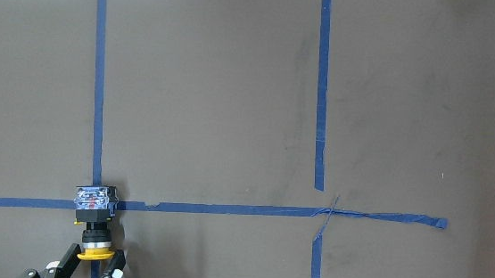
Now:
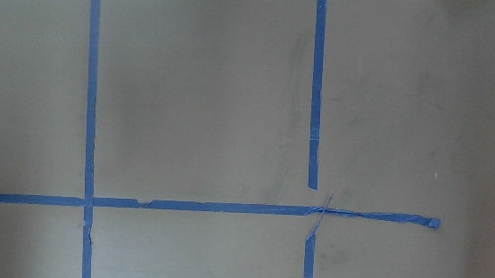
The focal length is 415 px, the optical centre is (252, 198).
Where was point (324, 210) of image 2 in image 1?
[330, 211]
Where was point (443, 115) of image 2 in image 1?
[449, 115]
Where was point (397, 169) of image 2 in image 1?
[403, 170]
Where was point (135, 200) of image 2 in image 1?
[142, 202]
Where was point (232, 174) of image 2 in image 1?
[238, 176]
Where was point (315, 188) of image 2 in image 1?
[321, 189]
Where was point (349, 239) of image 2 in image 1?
[355, 240]
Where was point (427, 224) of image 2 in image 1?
[434, 225]
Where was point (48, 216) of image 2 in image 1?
[56, 219]
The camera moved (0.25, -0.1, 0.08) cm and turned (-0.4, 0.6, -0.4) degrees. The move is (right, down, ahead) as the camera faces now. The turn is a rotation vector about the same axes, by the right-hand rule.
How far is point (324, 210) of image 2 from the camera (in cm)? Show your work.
In image 1: (330, 211)
Lens distortion: small
With the camera's turn undone = (330, 211) rotated by (0.4, -0.6, 0.4) degrees = (325, 209)
Shift in x = 325 − 324 = 1 px, too small to triangulate
Depth by eye ≈ 44.0 cm
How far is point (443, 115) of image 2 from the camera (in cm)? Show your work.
In image 1: (449, 115)
Lens distortion: small
With the camera's turn undone = (449, 115) rotated by (0.4, -0.6, 0.4) degrees = (445, 114)
Shift in x = 445 − 443 = 2 px, too small to triangulate
Depth by eye ≈ 43.1 cm
